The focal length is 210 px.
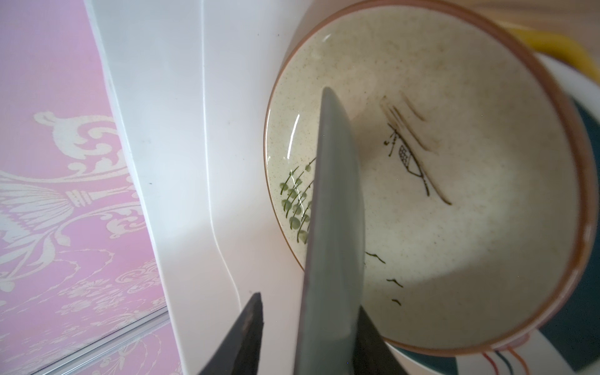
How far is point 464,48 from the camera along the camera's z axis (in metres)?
0.08

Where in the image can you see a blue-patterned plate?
[334,227]

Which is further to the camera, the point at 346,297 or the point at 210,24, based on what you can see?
the point at 210,24

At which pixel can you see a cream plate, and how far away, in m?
(455, 194), 0.105 m

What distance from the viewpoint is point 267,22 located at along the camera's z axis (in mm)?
127

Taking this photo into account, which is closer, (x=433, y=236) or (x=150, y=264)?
(x=433, y=236)

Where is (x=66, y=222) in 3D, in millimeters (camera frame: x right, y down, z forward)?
(-227, 36, 203)

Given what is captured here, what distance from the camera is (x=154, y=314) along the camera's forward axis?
2.013 feet

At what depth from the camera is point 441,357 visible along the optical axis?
12.2cm

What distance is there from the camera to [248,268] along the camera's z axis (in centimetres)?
19.1

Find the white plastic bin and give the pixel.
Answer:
(181,162)

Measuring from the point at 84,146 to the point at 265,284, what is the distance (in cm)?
17.2

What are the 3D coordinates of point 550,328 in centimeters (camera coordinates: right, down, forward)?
(10.1, 5.6, 8.6)

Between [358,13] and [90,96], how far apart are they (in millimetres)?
169

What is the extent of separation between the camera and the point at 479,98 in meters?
0.08

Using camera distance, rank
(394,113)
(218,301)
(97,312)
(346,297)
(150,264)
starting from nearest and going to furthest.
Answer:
(346,297) < (394,113) < (218,301) < (150,264) < (97,312)

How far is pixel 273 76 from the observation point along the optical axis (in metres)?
0.15

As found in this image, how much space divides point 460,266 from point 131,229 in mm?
333

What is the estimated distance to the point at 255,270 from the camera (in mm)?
191

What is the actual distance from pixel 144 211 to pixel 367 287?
17.7 centimetres
